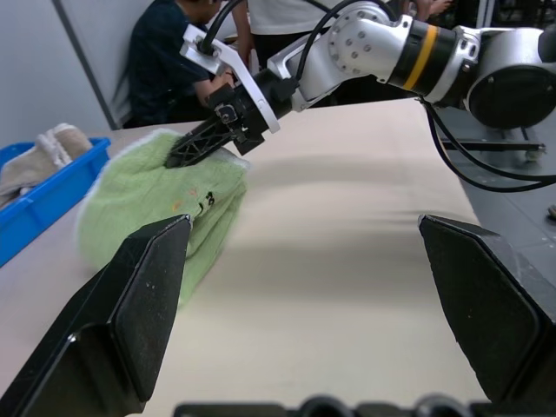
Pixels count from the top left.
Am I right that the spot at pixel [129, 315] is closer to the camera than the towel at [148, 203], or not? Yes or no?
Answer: Yes
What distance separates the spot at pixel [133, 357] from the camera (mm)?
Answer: About 64 mm.
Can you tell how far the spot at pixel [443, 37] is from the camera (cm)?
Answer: 28.2 cm.
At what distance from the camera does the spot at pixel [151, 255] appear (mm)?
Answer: About 73 mm from the camera.
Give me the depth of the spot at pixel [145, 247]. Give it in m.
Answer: 0.074 m or so.
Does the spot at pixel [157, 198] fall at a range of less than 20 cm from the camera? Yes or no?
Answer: No
